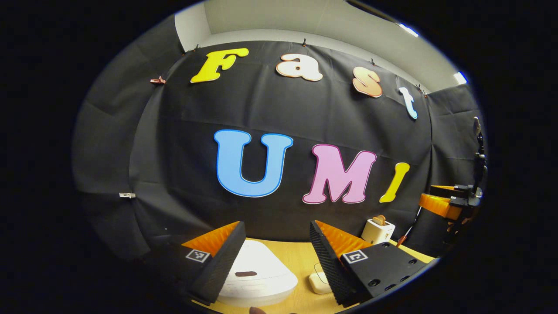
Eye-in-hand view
Question: How far off is the small white toaster at pixel (377, 230) from whoever took this picture (cm)?
Answer: approximately 54.4 cm

Question: Guess how far point (379, 104) is from the lens. (in cm)
Answer: approximately 56.7 cm

Question: depth of the wooden worktop at pixel (301, 255)
(in cm)
Answer: approximately 56.6 cm

